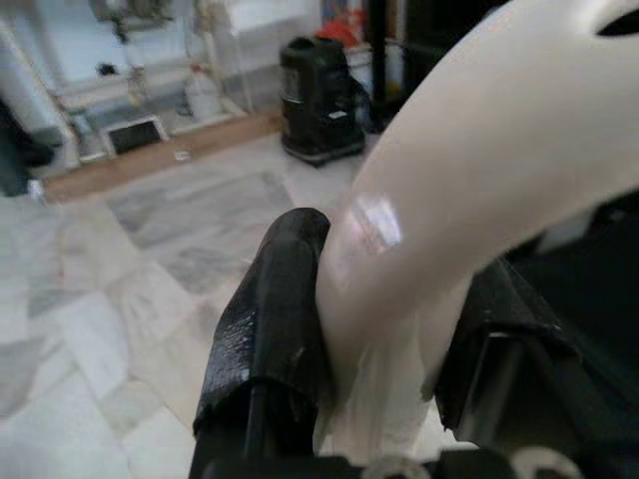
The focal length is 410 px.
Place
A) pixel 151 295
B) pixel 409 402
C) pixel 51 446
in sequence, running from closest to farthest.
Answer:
pixel 409 402 < pixel 51 446 < pixel 151 295

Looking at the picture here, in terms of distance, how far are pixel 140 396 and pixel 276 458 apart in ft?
3.178

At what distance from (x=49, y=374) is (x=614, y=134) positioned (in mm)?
1180

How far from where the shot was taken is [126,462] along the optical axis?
31.33 inches

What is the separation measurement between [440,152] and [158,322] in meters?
1.096

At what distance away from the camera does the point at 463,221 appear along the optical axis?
0.061 metres

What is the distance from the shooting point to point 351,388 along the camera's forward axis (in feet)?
0.219

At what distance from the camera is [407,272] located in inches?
2.61

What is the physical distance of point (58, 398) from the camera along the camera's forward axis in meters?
0.907

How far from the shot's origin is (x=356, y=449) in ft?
0.260

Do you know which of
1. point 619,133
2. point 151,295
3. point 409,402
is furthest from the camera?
point 151,295

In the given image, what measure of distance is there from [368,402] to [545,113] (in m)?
0.052

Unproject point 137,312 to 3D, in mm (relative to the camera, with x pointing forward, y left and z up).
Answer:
(1072, 483, -207)

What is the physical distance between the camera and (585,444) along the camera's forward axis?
2.32 inches

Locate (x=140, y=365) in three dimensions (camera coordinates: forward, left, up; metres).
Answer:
(0.950, 0.422, -0.308)

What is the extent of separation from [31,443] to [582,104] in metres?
1.106

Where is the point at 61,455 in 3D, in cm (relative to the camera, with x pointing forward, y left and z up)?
(81.8, 52.1, -44.5)

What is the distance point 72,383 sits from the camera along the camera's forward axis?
36.67 inches

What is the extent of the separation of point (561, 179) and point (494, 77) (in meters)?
0.017

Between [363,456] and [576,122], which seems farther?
[363,456]

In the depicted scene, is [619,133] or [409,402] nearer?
[619,133]

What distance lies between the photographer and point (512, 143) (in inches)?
2.13
